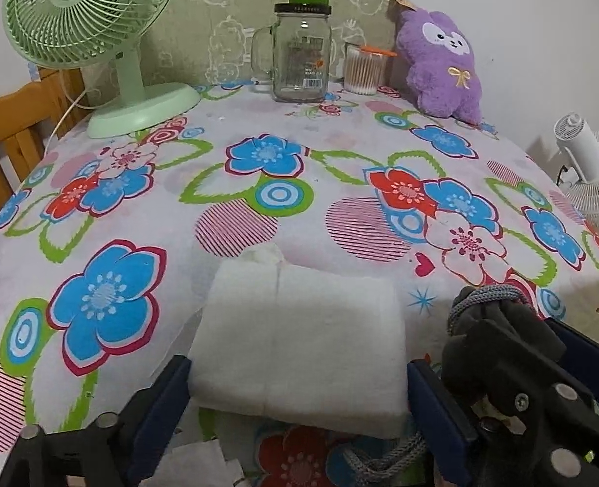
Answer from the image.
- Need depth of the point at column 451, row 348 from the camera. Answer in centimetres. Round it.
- 10 centimetres.
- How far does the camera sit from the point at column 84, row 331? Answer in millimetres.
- 132 millimetres.
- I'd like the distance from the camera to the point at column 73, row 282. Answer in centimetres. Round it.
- 16 centimetres.
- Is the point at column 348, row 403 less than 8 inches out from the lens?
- Yep.
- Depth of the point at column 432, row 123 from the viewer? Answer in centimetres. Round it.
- 37 centimetres.
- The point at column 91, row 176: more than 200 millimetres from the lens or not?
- Yep.
